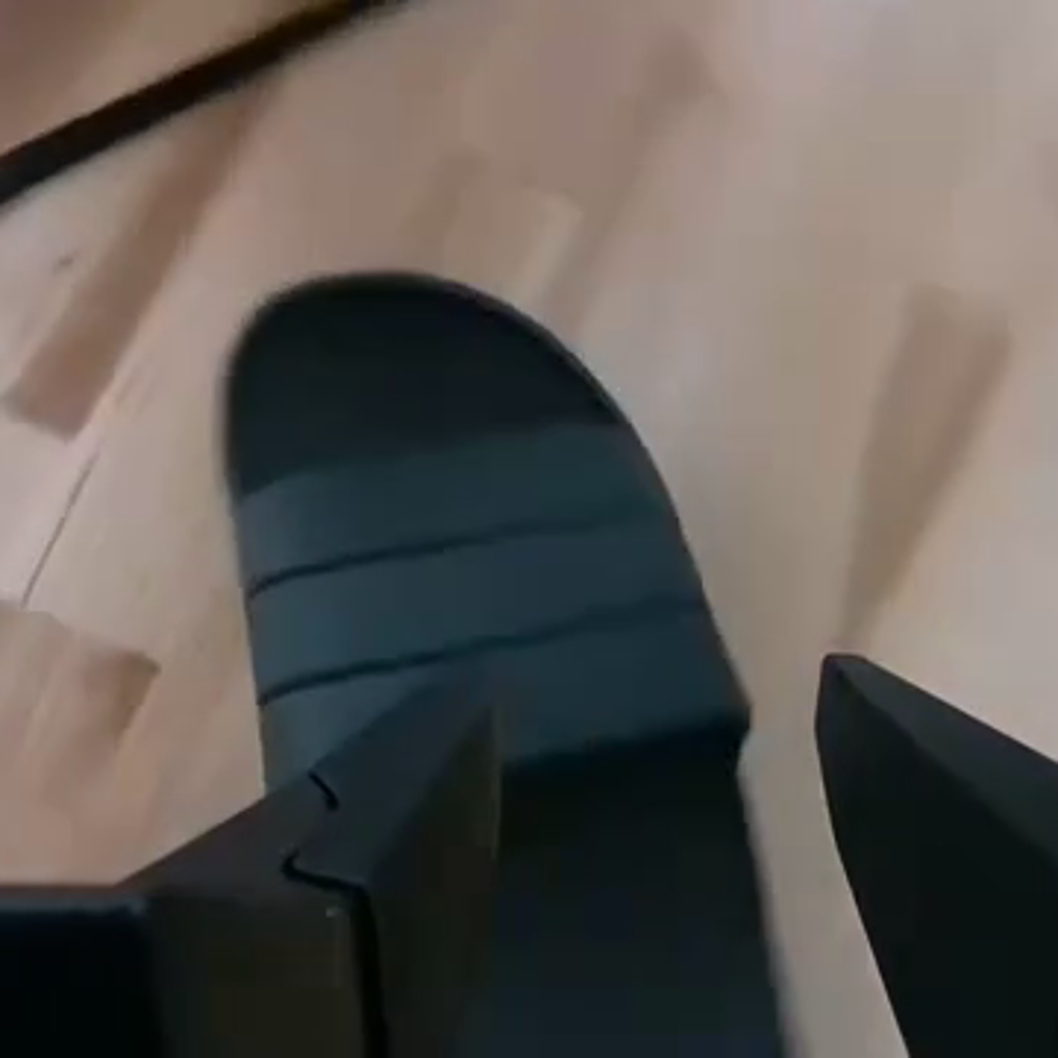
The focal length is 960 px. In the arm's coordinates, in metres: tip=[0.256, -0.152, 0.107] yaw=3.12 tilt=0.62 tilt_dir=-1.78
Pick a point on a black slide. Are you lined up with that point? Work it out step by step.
Black slide: pixel (462, 545)
Where the gripper would land if it went straight down: (598, 737)
Gap right in the image ≈ -0.026 m
Gap up in the image ≈ 0.035 m
Image right, in the arm's axes = (cos(yaw), sin(yaw)) = (cos(3.12), sin(3.12)) = (-1.000, 0.022)
Image up, in the arm's axes = (-sin(yaw), cos(yaw)) = (-0.022, -1.000)
Move = gap right × image right + gap up × image up = -0.026 × (-1.000, 0.022) + 0.035 × (-0.022, -1.000) = (0.025, -0.036) m
New position = tip + move = (0.256, -0.152) + (0.025, -0.036) = (0.281, -0.188) m
Distance to move = √(0.025² + (-0.036)²) = 0.044 m
Lined up (within 0.02 m)? 0.044 ≥ 0.02, so no
